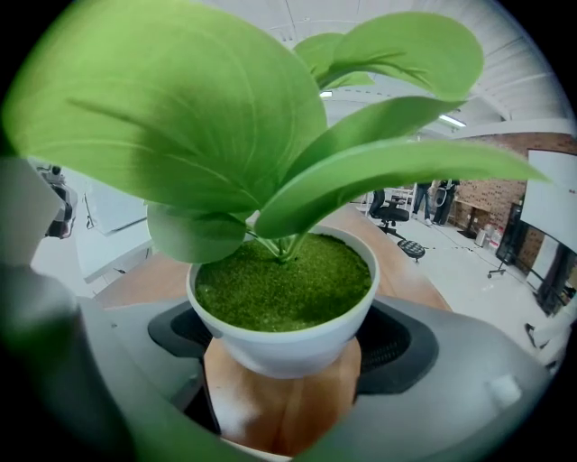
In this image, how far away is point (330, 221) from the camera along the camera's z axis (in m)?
0.44

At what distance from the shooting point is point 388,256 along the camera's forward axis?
232 mm
